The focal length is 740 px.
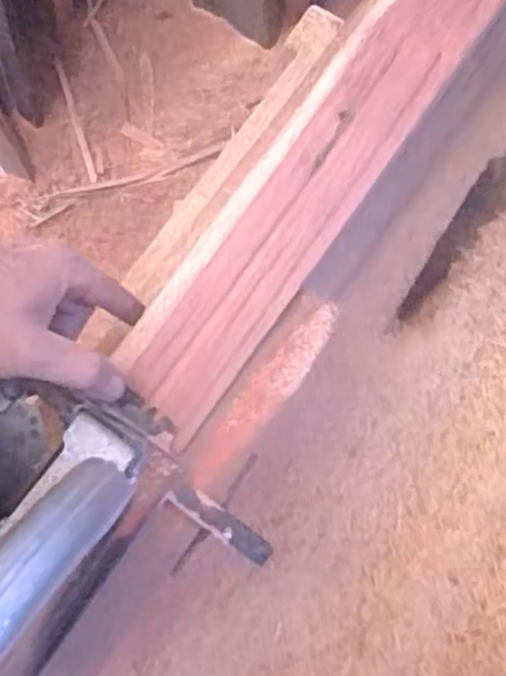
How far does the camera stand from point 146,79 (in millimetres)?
1248

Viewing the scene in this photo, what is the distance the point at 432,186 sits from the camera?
62.1cm

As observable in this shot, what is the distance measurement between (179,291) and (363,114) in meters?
0.164

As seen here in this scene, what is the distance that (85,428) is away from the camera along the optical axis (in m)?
0.384

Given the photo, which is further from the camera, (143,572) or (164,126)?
(164,126)

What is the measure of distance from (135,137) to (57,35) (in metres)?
0.233

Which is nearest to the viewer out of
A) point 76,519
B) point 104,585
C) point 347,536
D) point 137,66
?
point 76,519

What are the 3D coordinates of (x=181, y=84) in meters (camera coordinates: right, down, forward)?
(-0.126, -0.442, 1.242)

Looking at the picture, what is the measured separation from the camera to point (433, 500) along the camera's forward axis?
63.3 cm

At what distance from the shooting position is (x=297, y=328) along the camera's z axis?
1.460 ft

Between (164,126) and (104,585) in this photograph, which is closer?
(104,585)

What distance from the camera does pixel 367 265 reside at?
592 millimetres

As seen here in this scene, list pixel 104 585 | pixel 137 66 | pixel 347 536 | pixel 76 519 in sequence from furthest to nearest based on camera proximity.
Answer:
1. pixel 137 66
2. pixel 347 536
3. pixel 104 585
4. pixel 76 519

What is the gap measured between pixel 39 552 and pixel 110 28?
115.0cm

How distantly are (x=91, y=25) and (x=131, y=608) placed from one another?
3.652 feet

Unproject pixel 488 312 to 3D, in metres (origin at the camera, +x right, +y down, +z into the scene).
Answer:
(0.208, -0.024, 0.659)

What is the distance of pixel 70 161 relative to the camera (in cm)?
126.8

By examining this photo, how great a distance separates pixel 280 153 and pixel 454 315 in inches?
11.08

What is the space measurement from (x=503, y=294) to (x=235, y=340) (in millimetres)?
334

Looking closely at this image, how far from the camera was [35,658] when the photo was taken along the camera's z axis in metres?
0.409

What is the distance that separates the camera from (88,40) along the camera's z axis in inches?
49.89

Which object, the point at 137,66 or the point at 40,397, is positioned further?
the point at 137,66

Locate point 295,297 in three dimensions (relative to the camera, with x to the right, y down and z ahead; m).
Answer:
(0.026, -0.025, 0.448)
